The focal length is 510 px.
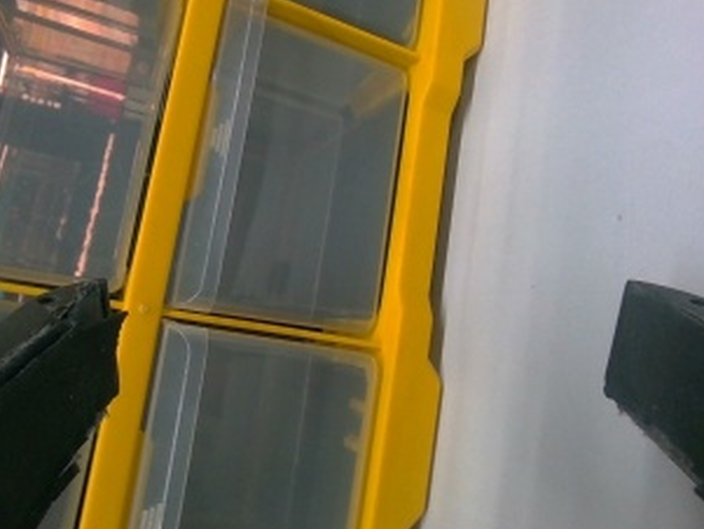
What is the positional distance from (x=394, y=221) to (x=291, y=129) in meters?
0.055

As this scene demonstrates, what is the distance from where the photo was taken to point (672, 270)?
132mm

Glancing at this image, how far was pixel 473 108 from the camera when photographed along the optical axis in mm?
217

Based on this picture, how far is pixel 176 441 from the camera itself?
148 mm

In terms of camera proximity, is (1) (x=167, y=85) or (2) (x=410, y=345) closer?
(1) (x=167, y=85)

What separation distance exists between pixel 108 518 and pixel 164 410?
0.038 m

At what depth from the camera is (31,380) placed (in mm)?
64

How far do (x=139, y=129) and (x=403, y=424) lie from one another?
0.460 feet

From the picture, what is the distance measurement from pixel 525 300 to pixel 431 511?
0.086 meters

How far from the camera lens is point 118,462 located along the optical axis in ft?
0.496

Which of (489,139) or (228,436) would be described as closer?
(228,436)

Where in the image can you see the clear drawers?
(288, 183)

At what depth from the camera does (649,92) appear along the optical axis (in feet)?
0.482

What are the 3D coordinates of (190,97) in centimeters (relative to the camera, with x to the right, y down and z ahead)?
(-5.5, -5.7, 16.7)

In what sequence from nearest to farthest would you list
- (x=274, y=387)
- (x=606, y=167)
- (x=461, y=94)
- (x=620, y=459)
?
(x=620, y=459) < (x=606, y=167) < (x=274, y=387) < (x=461, y=94)

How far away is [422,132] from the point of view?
207 millimetres

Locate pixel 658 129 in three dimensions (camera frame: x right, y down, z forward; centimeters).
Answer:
(8.2, -3.6, 14.2)

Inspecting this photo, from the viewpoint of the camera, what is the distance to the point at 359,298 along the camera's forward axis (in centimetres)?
20.0
